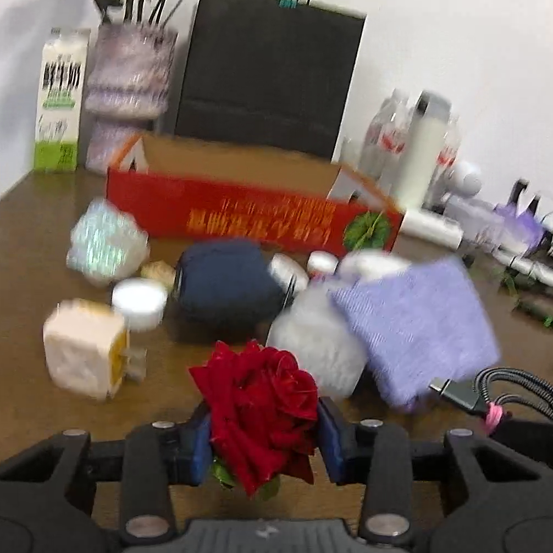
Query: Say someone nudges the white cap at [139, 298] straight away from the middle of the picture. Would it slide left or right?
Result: left
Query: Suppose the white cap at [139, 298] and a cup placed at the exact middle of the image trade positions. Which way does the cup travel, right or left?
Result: left
